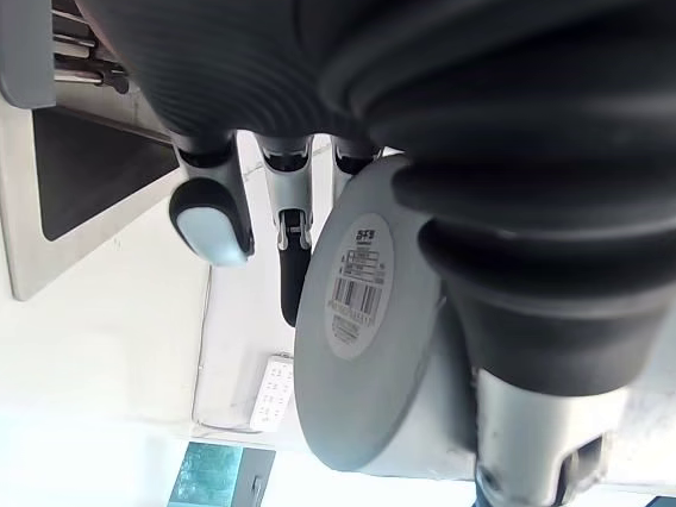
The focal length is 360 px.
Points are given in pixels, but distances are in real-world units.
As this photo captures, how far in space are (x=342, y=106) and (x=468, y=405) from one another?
6.9cm

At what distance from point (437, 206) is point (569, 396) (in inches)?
1.67

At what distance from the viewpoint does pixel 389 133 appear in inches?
2.65

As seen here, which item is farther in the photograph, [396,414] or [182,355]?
[182,355]

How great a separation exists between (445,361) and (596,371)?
0.088 feet

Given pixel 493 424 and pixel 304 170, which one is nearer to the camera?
pixel 493 424

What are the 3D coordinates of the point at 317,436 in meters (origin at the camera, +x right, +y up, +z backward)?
(-0.006, -0.052, -0.100)

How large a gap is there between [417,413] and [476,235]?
1.56 inches

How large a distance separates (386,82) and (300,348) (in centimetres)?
8.7

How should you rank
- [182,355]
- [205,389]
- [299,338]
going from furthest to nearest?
[205,389] > [182,355] > [299,338]

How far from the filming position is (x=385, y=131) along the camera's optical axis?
0.068m

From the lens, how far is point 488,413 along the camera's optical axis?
2.83 inches

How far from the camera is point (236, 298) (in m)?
0.685

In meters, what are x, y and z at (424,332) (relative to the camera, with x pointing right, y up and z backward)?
(0.018, -0.017, -0.074)

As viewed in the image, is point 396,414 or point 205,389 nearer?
point 396,414

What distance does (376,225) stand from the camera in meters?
0.094

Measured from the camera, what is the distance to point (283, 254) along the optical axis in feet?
0.509

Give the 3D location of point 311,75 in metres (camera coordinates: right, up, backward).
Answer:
(-0.005, 0.034, -0.072)

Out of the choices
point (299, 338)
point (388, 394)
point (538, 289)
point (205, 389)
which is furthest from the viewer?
point (205, 389)

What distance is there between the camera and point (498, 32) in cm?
5.0

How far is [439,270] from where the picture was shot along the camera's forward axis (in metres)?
0.070

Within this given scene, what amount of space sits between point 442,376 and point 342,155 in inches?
3.51

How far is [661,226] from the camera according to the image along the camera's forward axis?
5.2 cm
